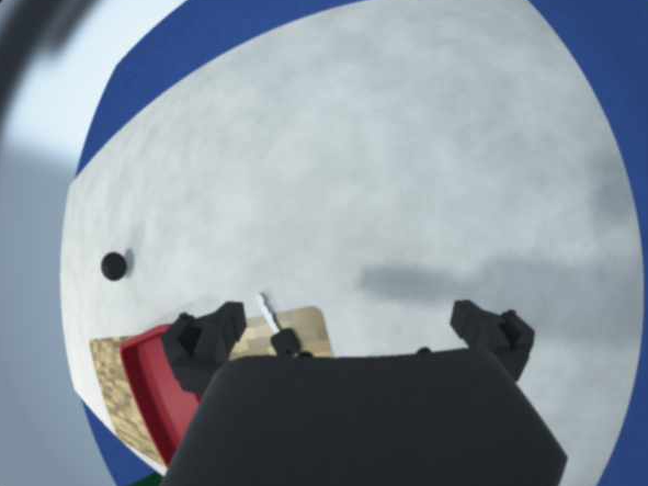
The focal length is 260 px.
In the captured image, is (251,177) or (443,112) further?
(251,177)

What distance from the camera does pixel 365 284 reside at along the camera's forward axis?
0.17 metres

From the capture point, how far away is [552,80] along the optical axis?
12.3 centimetres

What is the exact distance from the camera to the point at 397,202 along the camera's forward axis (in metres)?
0.16

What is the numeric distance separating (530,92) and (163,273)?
391 millimetres

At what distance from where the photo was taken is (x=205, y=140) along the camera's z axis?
0.24m

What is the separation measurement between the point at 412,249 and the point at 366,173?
0.06 metres

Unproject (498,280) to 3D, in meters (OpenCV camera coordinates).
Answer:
(0.111, 0.023, 0.135)

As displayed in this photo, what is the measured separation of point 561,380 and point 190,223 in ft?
1.14

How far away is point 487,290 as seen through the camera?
0.14 meters

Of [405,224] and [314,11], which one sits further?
[314,11]

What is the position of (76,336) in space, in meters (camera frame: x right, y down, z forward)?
(-0.607, 0.223, 0.383)

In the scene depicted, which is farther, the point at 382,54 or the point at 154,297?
the point at 154,297

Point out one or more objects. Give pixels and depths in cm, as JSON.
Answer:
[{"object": "key", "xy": [280, 337], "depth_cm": 17.9}, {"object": "ball", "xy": [113, 266], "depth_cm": 24.8}]

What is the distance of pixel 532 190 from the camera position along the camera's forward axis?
131mm

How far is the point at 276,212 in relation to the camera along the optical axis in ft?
0.65

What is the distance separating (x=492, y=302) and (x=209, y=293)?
0.740 feet

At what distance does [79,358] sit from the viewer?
1.233ft
